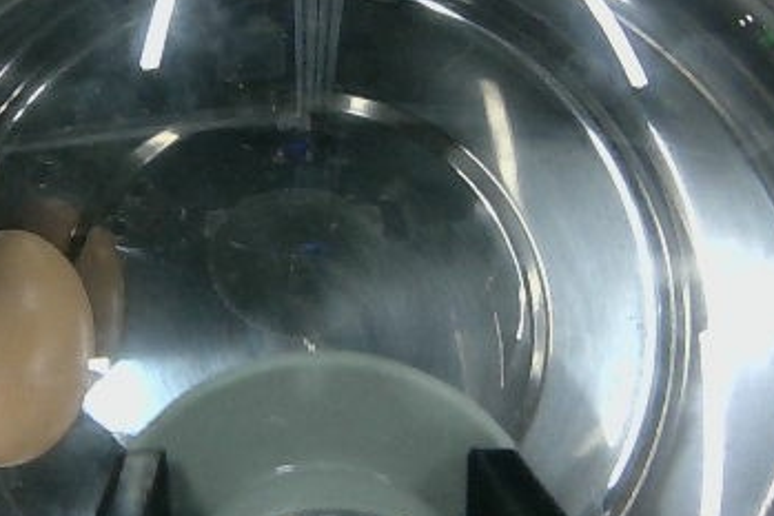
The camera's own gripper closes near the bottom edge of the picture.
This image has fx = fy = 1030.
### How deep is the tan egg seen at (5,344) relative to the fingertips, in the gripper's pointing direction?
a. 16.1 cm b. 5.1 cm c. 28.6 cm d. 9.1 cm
d

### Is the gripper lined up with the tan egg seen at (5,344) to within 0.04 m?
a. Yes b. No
b

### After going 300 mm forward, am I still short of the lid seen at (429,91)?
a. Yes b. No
b

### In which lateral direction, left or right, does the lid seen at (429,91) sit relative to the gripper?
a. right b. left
a

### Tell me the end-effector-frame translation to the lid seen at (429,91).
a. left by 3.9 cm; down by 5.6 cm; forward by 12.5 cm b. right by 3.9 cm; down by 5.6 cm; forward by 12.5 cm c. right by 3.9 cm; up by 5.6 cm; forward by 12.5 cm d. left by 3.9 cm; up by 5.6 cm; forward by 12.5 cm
c

